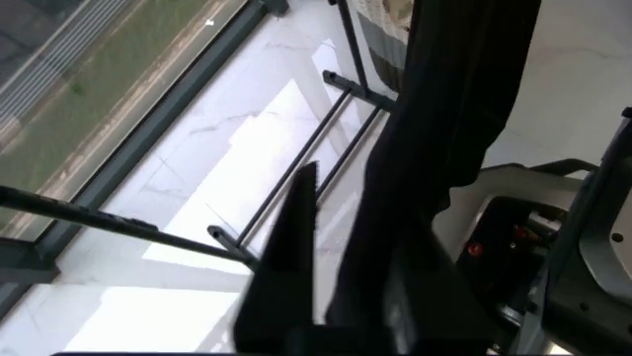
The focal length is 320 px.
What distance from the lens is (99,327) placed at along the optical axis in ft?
3.863

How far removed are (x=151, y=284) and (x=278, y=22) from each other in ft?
4.002

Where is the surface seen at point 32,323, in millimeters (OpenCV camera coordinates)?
(-1108, 562, 1253)

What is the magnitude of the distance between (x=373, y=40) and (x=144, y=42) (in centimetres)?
88.8

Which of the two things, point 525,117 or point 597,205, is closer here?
point 597,205

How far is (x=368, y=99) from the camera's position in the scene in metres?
1.179

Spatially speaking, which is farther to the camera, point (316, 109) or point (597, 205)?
point (316, 109)

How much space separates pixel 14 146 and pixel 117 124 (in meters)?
0.335

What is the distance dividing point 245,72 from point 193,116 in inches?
11.76

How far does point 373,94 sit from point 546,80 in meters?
0.573

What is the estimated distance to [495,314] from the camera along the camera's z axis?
688 millimetres

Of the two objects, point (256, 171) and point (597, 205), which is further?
point (256, 171)

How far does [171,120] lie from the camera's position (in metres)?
1.422

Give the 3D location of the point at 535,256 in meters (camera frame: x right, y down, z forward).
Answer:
(0.481, 0.166, 0.696)

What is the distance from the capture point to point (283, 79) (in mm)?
1347

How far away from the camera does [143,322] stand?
1.140 m

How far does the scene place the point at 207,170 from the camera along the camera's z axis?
1.298m

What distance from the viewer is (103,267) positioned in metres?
1.267

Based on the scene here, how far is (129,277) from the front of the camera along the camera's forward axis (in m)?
1.220

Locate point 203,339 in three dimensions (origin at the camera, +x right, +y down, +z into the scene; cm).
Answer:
(-36.9, 53.2, 106.9)

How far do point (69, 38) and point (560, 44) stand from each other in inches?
65.45
